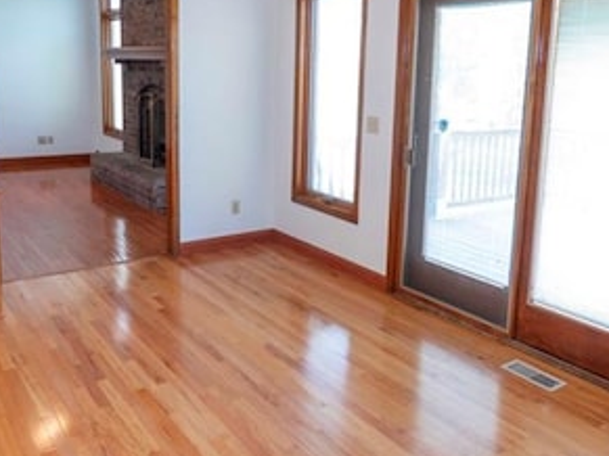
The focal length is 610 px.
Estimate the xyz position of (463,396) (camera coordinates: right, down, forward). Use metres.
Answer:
(0.75, 0.79, 3.00)

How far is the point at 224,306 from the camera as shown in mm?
3968

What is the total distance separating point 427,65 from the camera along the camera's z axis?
12.5ft

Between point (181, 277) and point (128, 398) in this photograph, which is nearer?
point (128, 398)

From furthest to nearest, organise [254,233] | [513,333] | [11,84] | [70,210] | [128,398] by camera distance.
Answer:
1. [11,84]
2. [70,210]
3. [254,233]
4. [513,333]
5. [128,398]

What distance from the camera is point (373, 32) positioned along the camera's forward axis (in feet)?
13.4

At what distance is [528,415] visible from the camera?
9.36 feet

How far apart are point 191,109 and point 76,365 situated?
2.27 meters

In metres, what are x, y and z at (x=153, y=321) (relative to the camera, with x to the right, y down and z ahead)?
(-0.91, 0.55, 3.72)

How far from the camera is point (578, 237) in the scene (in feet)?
10.4

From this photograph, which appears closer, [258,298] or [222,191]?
[258,298]

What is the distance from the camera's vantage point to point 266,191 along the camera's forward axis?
17.4 feet

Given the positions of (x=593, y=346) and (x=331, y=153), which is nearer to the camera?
(x=593, y=346)

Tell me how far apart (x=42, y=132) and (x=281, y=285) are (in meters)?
5.61

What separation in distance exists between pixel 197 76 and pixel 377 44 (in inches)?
57.9

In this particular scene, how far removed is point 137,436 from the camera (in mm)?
2605

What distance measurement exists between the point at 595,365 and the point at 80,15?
7.84 meters

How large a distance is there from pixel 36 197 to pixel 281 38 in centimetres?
351

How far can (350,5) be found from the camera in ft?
14.4

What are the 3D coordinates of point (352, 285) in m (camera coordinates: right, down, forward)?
(0.34, 0.40, 4.43)

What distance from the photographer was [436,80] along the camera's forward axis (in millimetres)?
3795

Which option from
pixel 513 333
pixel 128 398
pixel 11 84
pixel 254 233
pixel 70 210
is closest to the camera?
pixel 128 398

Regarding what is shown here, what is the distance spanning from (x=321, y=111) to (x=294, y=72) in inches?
16.2
